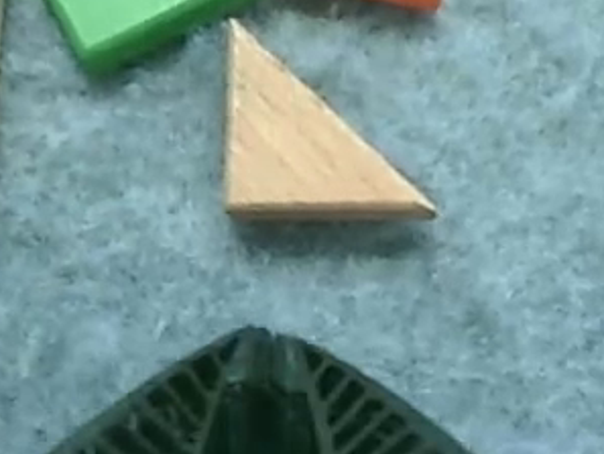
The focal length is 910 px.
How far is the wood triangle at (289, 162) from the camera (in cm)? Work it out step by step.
Real size ≈ 2.4 cm
Endpoints: (238, 218), (336, 113)
Size in pixels = √((336 − 238)² + (218 − 113)²) = 144 px
Depth = focal length × real size / size in pixels = 910 × 2.4 / 144 = 15.2 cm
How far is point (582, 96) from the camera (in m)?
0.166
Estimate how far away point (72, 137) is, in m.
0.165
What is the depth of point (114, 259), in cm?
15.8
